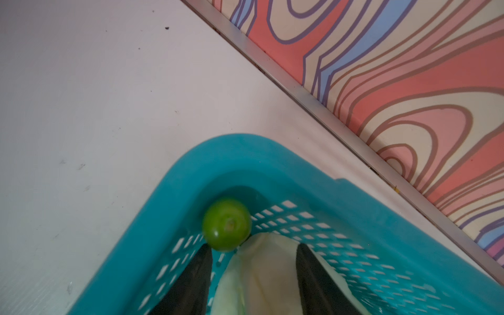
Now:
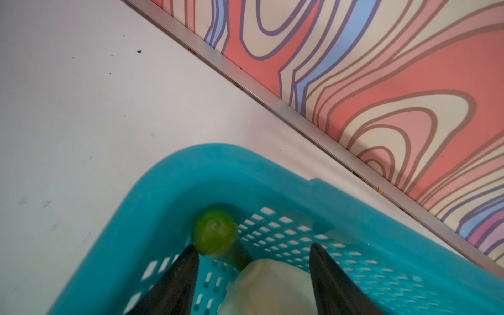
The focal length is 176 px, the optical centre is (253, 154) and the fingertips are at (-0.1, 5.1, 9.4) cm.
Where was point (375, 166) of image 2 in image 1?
[394, 164]
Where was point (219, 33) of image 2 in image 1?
[245, 13]
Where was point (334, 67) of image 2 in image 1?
[364, 56]
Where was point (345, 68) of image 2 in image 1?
[377, 57]
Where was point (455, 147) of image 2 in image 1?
[489, 152]
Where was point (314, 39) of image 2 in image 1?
[346, 24]
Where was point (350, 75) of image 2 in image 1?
[381, 65]
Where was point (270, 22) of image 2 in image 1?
[301, 4]
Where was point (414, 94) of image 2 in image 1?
[450, 90]
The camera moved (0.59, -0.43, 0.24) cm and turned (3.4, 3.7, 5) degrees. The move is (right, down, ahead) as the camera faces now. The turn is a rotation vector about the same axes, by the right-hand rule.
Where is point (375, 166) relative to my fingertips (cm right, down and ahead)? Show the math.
Match in image 1: (394, 164)
Lens distortion: small
With the camera's turn undone = (394, 164) rotated by (-3.4, -3.7, -5) degrees = (377, 162)
Disparity in y = 162 - 166 = -4 px, too small to triangulate
Depth ≈ 24.6 cm
Right of the camera = (x - centre x) * depth / focal length = (375 - 253) * 24.6 / 176 = 17.1 cm
Down from the camera = (y - centre y) * depth / focal length = (166 - 154) * 24.6 / 176 = 1.7 cm
Offset = (right, down, depth) - fingertips = (17.1, 1.7, 24.6) - (-0.1, 5.1, 9.4) = (17.2, -3.4, 15.2) cm
Between the fingers? no
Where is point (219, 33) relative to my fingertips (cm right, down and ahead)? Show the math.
Match in image 1: (245, 13)
Lens distortion: small
With the camera's turn undone = (245, 13) rotated by (-3.4, -3.7, -5) degrees = (223, 30)
Disparity in x = 223 - 219 = 4 px, too small to triangulate
Depth ≈ 21.6 cm
Right of the camera ≈ -4.3 cm
Down from the camera ≈ -13.9 cm
Offset = (right, down, depth) - fingertips = (-4.3, -13.9, 21.6) - (-0.1, 5.1, 9.4) = (-4.2, -19.0, 12.2) cm
Between the fingers? no
